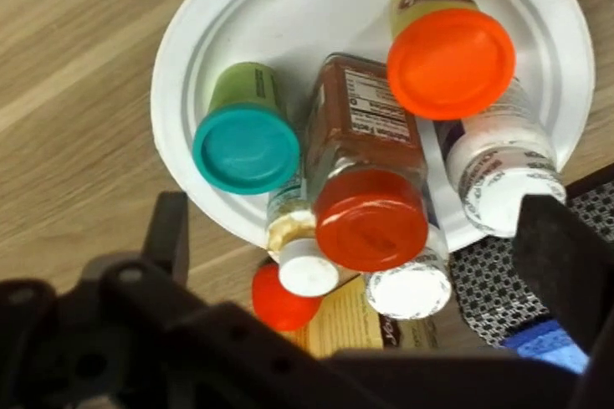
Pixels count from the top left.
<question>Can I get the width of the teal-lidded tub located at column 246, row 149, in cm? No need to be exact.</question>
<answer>5 cm</answer>
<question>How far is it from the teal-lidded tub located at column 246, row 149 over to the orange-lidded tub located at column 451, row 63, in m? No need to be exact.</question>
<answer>0.10 m</answer>
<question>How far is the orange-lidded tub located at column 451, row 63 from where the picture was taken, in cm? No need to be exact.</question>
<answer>25 cm</answer>
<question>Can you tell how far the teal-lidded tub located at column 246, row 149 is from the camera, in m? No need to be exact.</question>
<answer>0.29 m</answer>
